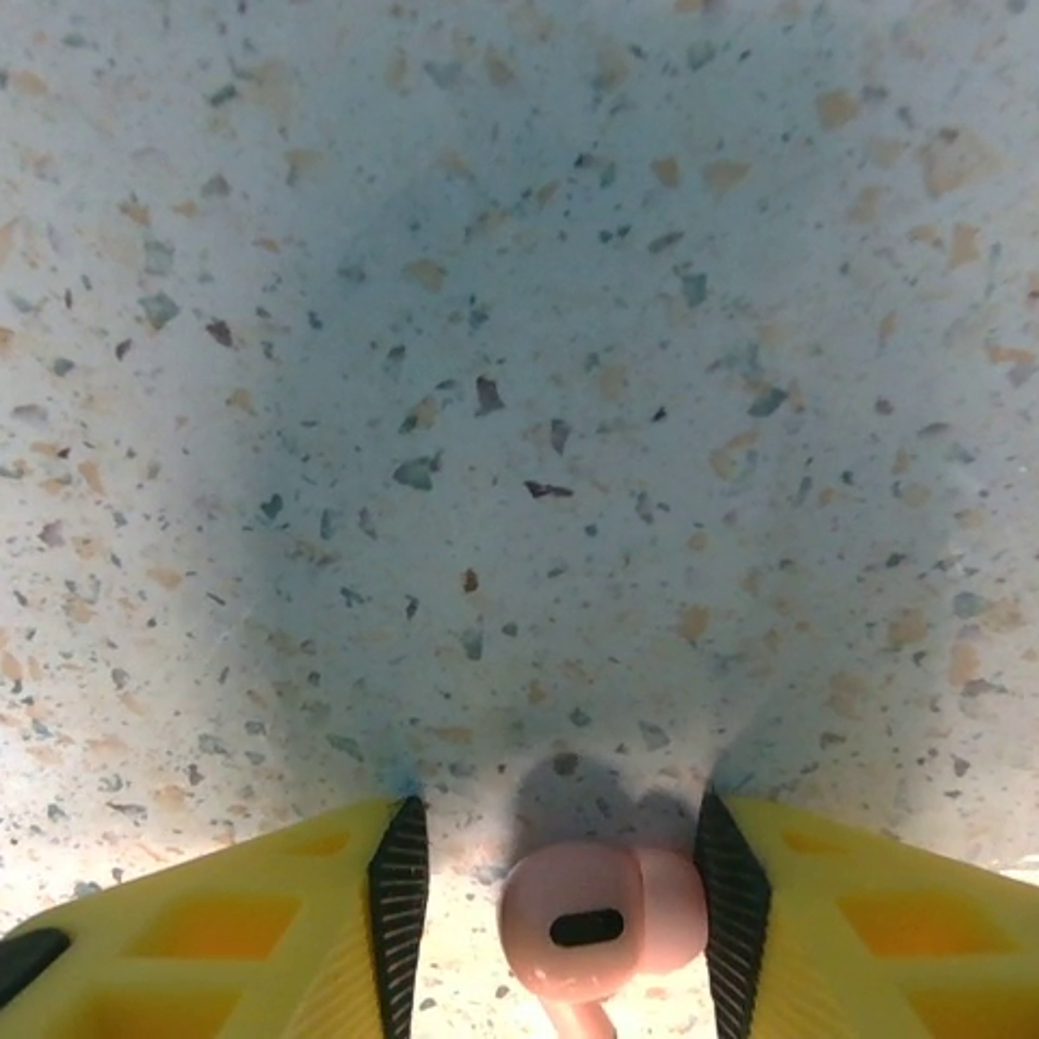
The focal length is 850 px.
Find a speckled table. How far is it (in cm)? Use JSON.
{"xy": [546, 327], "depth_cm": 7.2}
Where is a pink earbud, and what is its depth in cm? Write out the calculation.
Pixel: (589, 921)
Edges: (503, 940), (706, 940)
Apparent size = 706 - 503 = 203 px
True size ≈ 2.1 cm
Distance = focal length * true size / apparent size = 850 * 2.1 / 203 = 8.8 cm
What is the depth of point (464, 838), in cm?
9.4
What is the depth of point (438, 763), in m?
0.090
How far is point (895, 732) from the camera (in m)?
0.084
